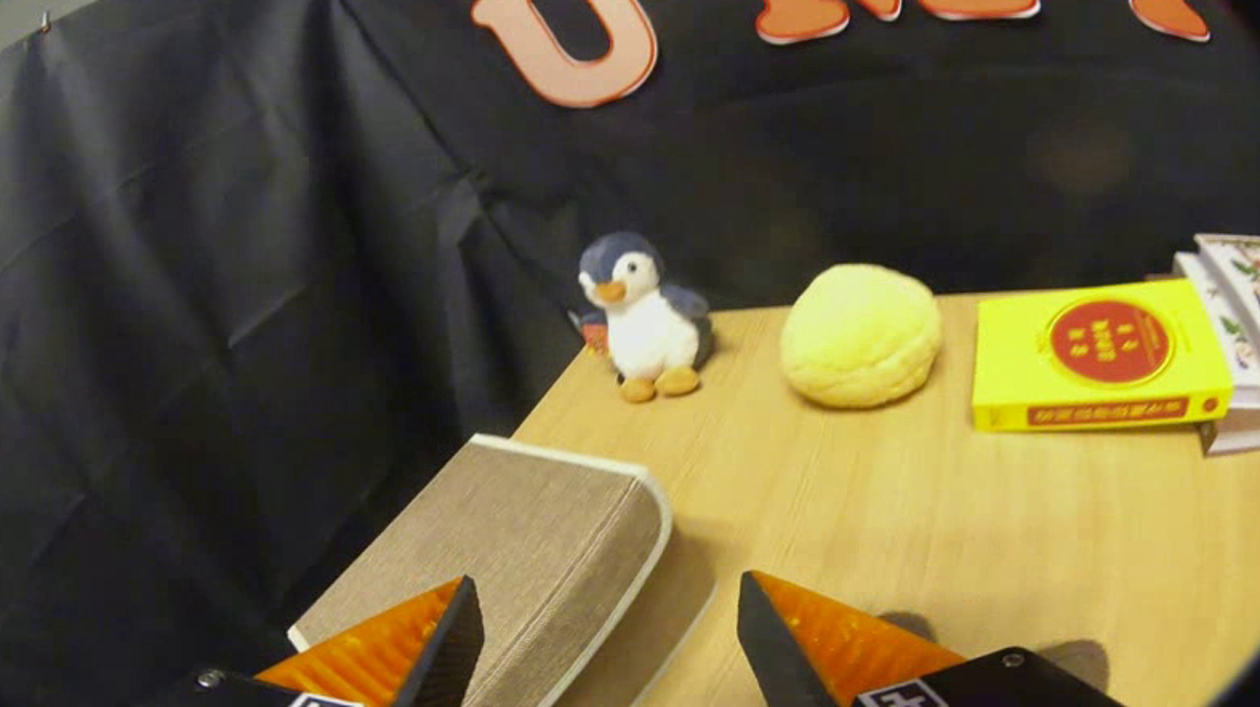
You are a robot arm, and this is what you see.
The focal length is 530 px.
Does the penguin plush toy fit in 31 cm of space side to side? yes
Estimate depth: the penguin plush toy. 63.7 cm
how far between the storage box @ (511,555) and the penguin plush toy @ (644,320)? 39.9 cm
